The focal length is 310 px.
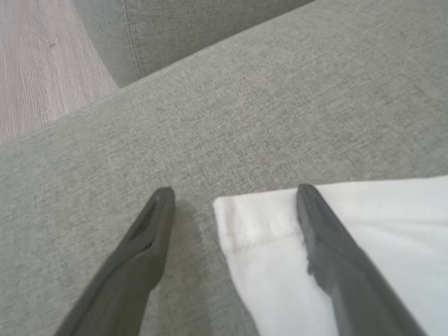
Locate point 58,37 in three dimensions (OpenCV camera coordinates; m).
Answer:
(-0.325, -0.256, 0.591)

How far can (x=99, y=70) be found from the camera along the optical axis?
0.555 meters

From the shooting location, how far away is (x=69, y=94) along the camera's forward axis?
1.805 feet

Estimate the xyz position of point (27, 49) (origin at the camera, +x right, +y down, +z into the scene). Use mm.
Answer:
(-386, -232, 591)

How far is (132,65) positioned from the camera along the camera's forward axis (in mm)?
249

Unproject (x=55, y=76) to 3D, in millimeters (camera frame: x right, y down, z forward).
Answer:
(-313, -170, 566)

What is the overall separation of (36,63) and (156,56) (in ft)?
1.557

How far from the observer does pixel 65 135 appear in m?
0.130

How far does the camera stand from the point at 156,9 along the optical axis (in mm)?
205

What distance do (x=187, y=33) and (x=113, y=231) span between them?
164mm

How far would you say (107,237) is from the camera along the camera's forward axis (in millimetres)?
103

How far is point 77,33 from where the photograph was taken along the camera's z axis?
58.7 centimetres

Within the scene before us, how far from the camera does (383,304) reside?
0.209 ft

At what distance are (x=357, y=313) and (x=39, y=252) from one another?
99mm

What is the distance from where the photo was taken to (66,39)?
23.13 inches
